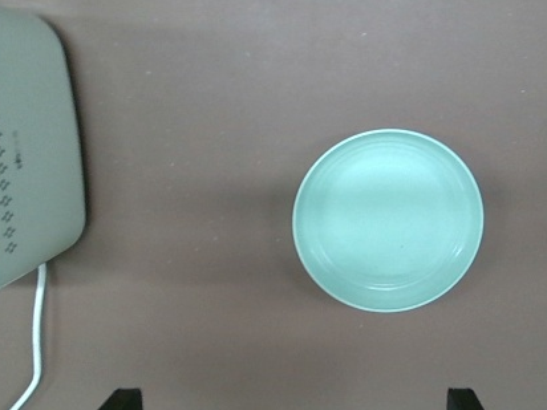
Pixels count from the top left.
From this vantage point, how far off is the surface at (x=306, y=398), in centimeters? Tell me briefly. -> Around 61.5 centimeters.
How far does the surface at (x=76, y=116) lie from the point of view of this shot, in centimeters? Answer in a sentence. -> I'd estimate 56.6 centimeters.
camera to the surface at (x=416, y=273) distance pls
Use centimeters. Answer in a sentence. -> The camera is 55.7 centimeters from the surface at (x=416, y=273).
